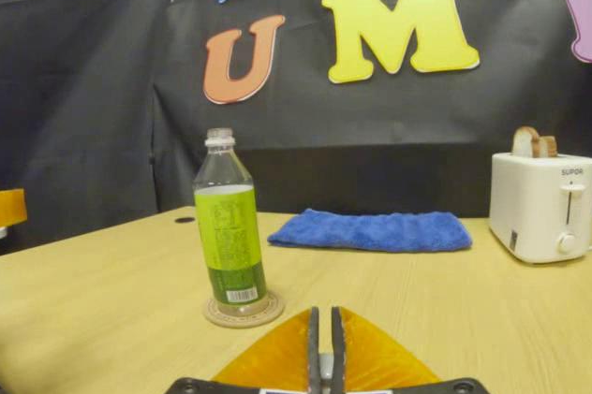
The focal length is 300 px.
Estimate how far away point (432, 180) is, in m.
0.606
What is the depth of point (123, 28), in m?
0.865
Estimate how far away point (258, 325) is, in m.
0.246
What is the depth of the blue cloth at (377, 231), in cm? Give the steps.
Physical size: about 33.7 cm
Edge pixels: (280, 229), (469, 233)
Apparent size = sqrt((469 - 280)^2 + (233 - 229)^2) = 189 px
Depth = focal length * physical size / apparent size = 300 * 33.7 / 189 = 53.5 cm
